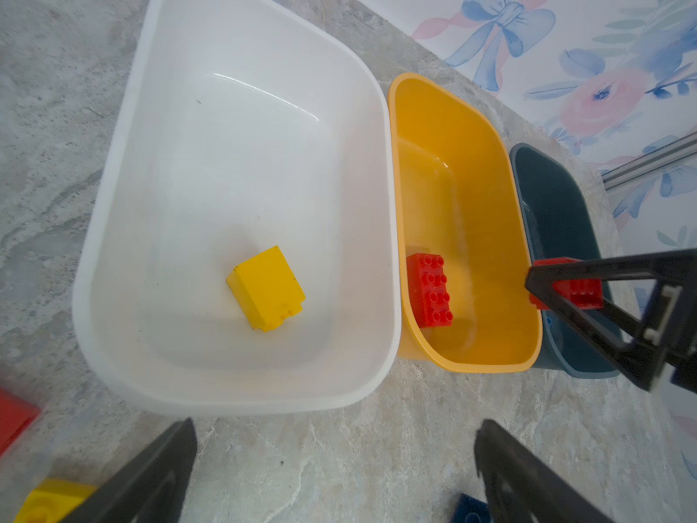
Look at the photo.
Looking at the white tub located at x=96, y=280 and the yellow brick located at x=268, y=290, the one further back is the yellow brick.
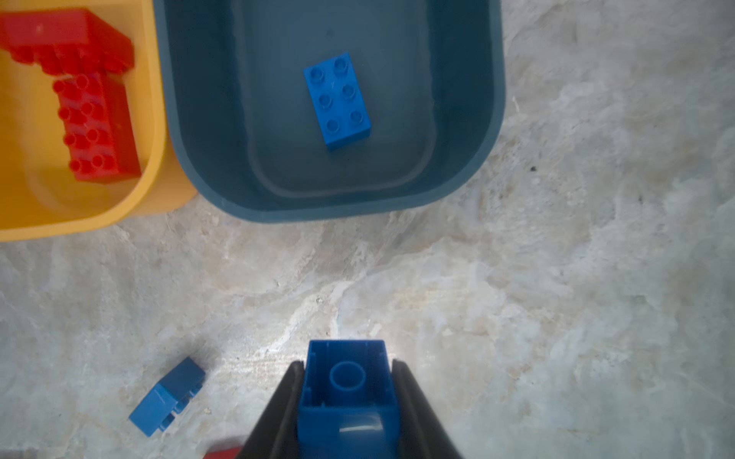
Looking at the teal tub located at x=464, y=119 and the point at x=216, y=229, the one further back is the point at x=216, y=229.
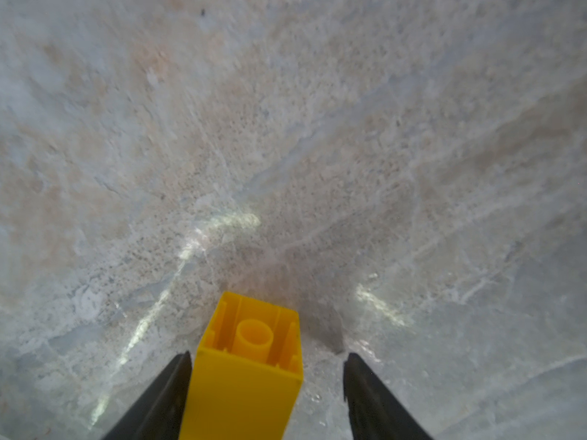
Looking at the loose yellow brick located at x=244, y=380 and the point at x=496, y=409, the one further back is the point at x=496, y=409.
